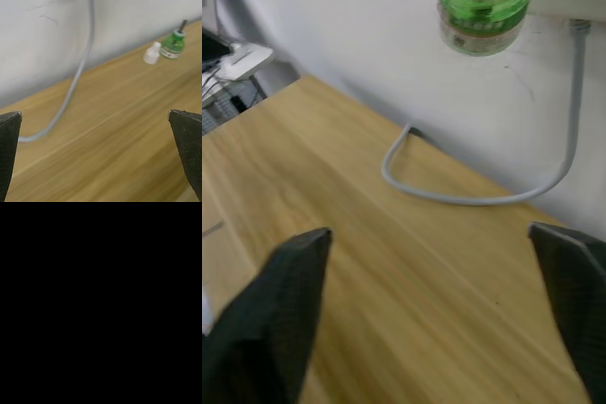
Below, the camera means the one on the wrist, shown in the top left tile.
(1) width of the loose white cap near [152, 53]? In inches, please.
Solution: 1.0 inches
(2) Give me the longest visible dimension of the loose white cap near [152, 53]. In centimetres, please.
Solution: 4.1 centimetres
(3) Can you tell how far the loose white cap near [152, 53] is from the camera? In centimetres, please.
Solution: 40.3 centimetres
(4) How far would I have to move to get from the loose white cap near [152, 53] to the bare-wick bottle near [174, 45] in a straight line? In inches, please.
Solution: 2.1 inches
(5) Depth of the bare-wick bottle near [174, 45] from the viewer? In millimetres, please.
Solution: 419 millimetres
